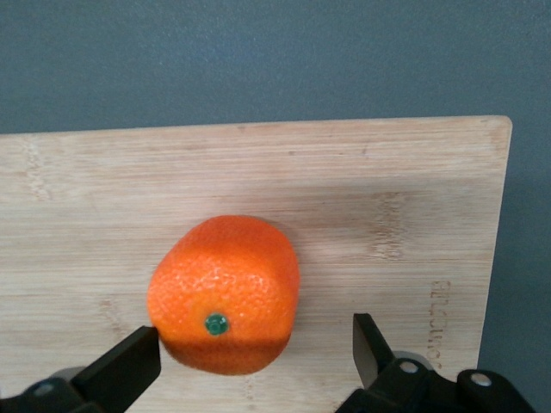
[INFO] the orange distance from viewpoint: 0.128 m
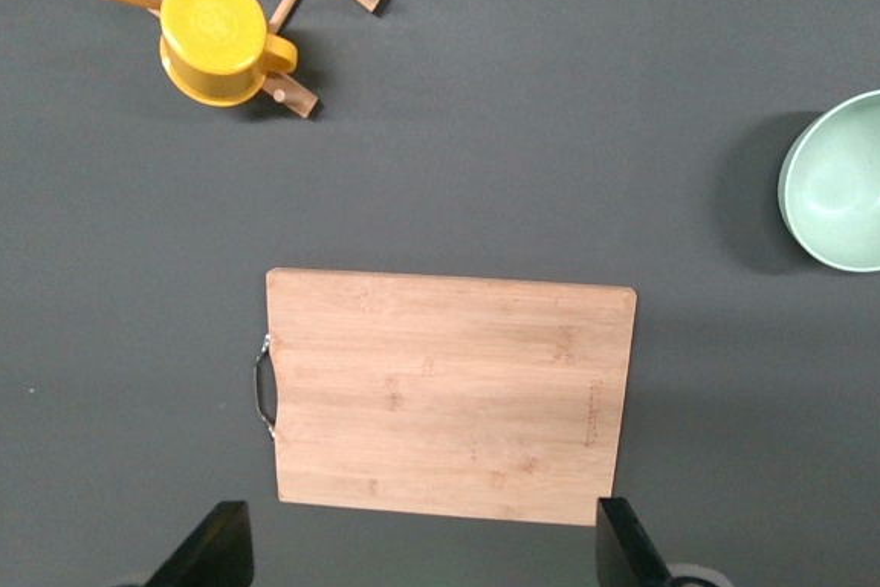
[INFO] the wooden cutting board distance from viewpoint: 0.552 m
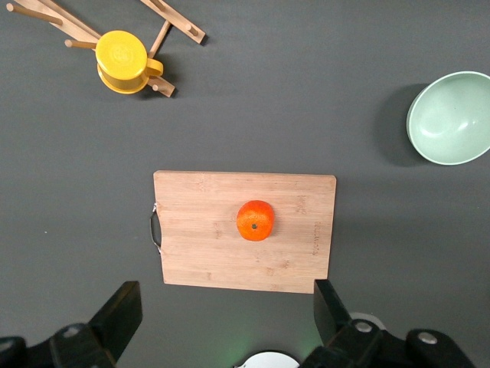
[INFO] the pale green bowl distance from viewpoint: 0.473 m
